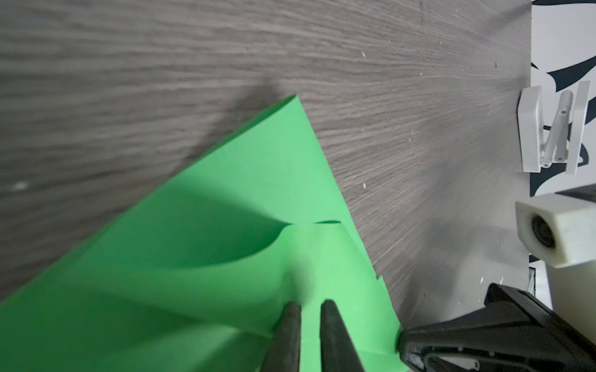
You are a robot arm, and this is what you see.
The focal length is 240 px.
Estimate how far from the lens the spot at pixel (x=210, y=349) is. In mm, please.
79 mm.

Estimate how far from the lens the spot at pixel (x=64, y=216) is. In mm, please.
57 mm.

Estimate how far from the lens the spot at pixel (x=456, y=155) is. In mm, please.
211 mm.

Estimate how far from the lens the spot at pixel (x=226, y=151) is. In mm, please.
75 mm.

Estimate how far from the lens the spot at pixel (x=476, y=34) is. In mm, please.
237 mm.

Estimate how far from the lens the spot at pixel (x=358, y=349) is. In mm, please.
129 mm.

